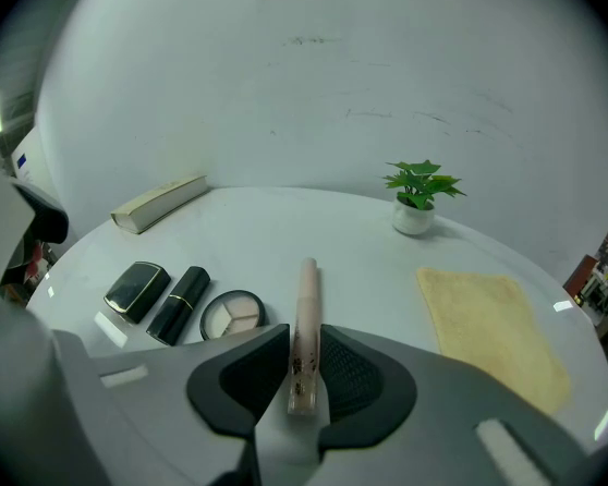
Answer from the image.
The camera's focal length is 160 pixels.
In the real scene, the point at (x=303, y=202) and the point at (x=343, y=198) are separated by 8.1 cm, point to point.
Subtracting the depth of the point at (x=252, y=230) from that of the point at (x=343, y=198) gives 8.5 cm.
Of the point at (x=303, y=202) and the point at (x=357, y=254), the one farther from the camera is the point at (x=303, y=202).
From where the picture was taken, the point at (x=177, y=157) is about 37.9 cm away.
In this image, the depth of the point at (x=387, y=167) is roughly 31.5 cm.
From the lens, the point at (x=248, y=130) is about 32.2 cm away.
The direct distance between the point at (x=177, y=157) and the point at (x=248, y=130) works out to 24.9 cm.
